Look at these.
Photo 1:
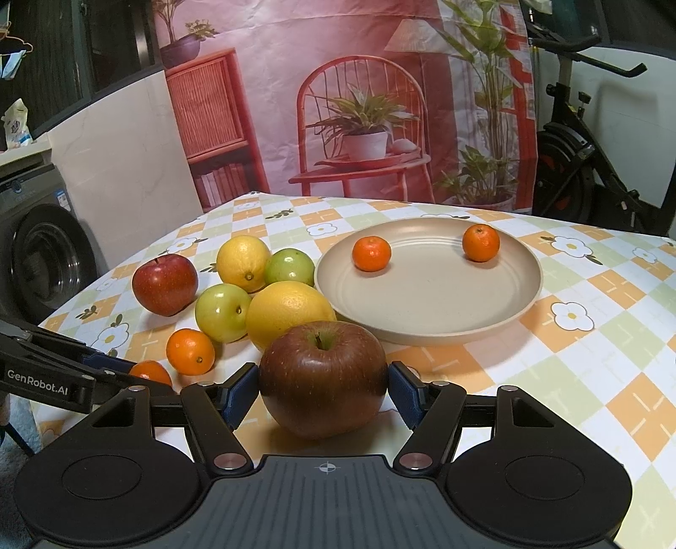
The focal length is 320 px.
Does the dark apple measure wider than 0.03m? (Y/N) Y
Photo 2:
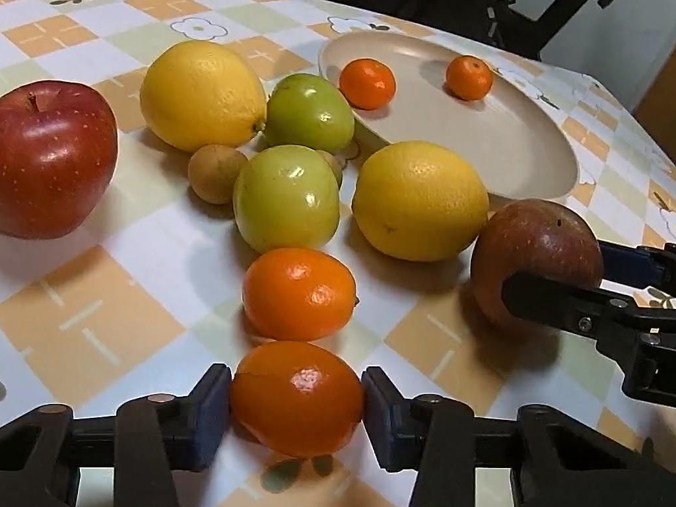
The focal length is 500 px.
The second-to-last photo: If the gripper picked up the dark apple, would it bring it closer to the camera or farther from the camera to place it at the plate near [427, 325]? farther
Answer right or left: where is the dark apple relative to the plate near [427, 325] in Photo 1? left
